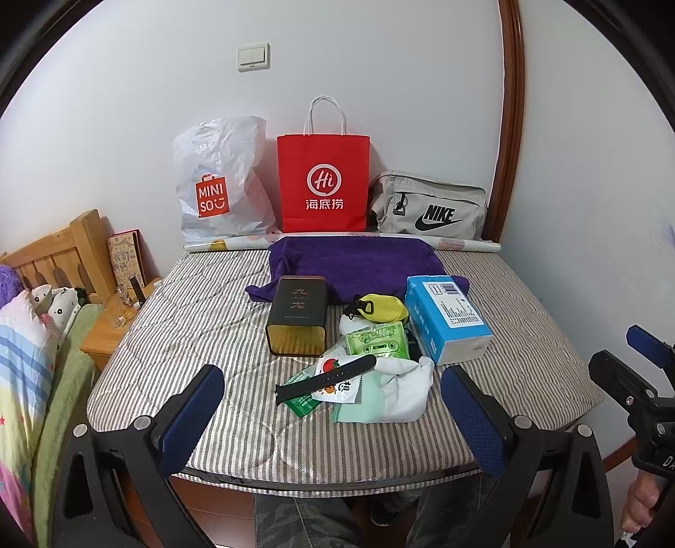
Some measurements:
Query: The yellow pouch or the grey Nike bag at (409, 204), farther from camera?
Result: the grey Nike bag
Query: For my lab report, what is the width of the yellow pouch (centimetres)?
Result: 3.6 centimetres
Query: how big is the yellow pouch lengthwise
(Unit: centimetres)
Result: 8.1 centimetres
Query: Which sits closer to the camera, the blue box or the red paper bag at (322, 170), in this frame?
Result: the blue box
